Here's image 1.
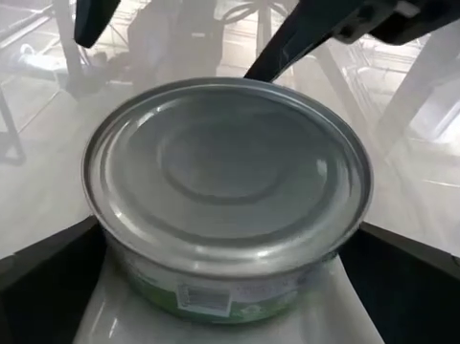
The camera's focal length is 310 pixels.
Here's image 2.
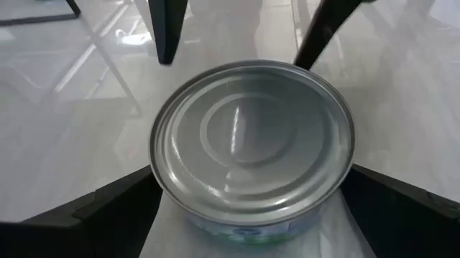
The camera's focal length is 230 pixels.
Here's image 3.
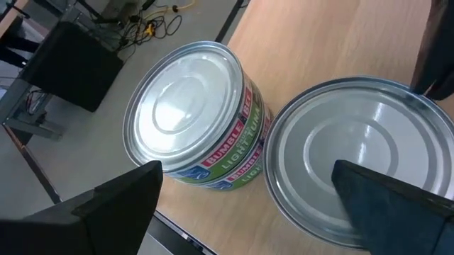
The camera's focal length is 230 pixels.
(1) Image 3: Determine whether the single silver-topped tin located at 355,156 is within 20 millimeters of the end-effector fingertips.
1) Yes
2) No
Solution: 2
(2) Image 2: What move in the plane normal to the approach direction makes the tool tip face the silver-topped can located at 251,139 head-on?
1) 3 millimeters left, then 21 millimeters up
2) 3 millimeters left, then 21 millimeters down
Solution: 1
